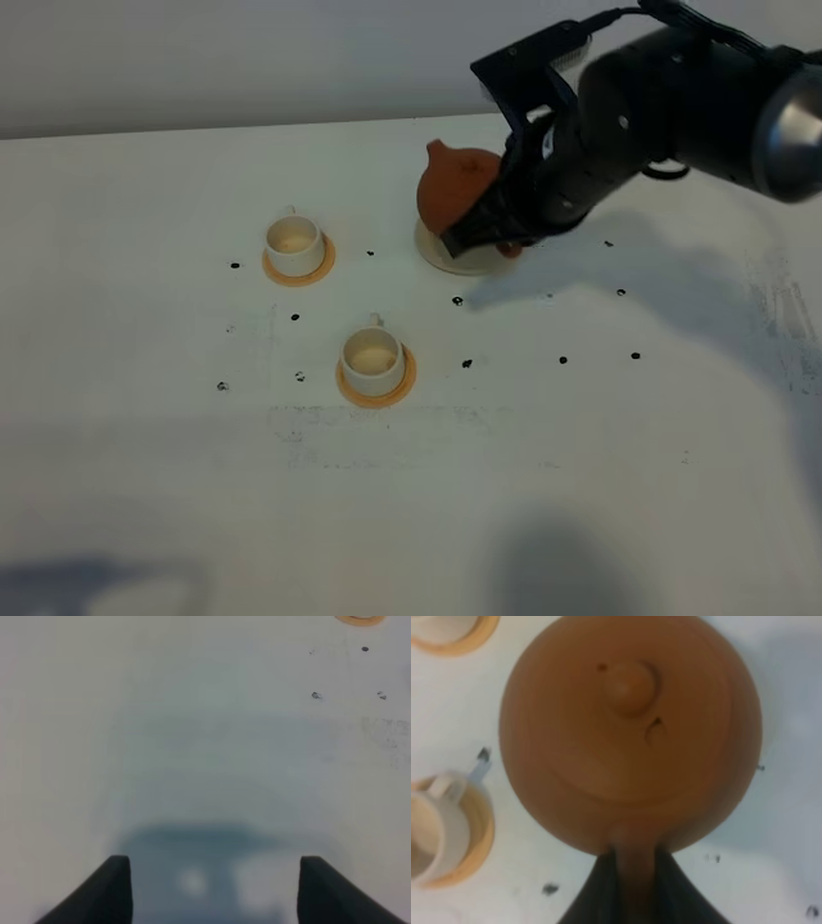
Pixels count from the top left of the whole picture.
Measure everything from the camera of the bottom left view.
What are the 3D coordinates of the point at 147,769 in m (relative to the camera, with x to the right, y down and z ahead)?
(-0.055, -0.003, 0.350)

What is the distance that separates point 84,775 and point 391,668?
351 millimetres

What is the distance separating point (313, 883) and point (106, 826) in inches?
9.42

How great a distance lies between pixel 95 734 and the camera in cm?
36.5

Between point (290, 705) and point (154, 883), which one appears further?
point (290, 705)

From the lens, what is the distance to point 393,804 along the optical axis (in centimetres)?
35.0

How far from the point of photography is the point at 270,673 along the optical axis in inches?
16.60

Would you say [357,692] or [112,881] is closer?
[112,881]

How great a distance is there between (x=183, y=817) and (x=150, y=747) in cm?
7.7

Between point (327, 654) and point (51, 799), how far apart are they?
33.1cm

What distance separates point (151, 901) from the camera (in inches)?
11.45

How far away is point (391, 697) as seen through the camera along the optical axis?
1.375 feet

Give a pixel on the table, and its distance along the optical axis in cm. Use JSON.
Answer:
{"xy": [192, 744], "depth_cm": 36.7}

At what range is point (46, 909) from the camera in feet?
0.928

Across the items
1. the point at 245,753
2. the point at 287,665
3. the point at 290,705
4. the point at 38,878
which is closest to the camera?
the point at 38,878

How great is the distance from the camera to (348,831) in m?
0.332

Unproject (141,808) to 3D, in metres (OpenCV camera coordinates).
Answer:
(-0.056, 0.031, 0.330)

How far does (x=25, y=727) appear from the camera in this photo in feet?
1.194
